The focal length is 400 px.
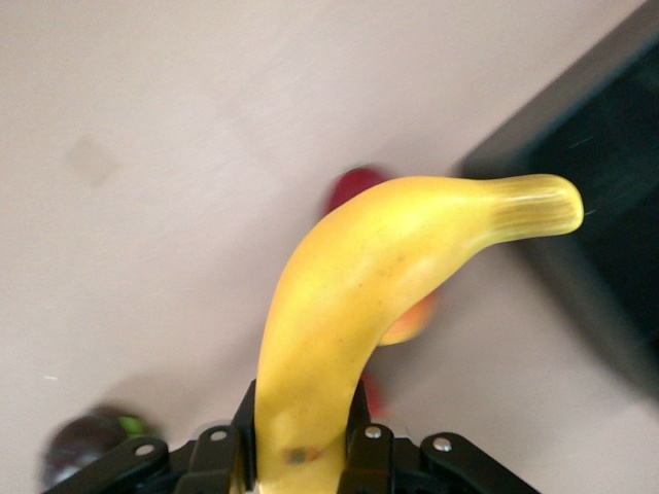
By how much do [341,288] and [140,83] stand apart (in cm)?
23.3

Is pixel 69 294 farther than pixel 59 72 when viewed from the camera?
Yes

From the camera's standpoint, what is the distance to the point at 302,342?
4.72 inches

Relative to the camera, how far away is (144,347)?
0.301 meters

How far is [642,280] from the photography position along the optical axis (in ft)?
1.028

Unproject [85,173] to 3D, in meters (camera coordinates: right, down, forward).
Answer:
(-0.171, -0.054, 0.274)

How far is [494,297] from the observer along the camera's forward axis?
314mm

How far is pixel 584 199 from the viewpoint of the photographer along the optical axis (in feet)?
0.965

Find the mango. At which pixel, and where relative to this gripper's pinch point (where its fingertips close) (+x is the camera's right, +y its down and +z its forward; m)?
(376, 206), offset (0.024, -0.076, -0.042)

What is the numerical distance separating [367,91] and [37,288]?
276 mm

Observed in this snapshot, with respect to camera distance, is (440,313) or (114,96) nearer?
(114,96)

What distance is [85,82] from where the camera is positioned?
0.263m

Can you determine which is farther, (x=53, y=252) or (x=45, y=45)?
(x=53, y=252)

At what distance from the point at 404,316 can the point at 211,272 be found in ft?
0.468

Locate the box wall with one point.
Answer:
[577,134]

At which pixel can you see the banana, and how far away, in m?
(350, 309), 0.117 m

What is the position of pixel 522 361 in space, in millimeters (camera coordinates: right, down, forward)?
(157, 91, 327)

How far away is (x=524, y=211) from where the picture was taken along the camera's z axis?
12.2cm

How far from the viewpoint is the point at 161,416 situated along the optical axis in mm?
313

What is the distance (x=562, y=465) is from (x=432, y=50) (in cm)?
36.4
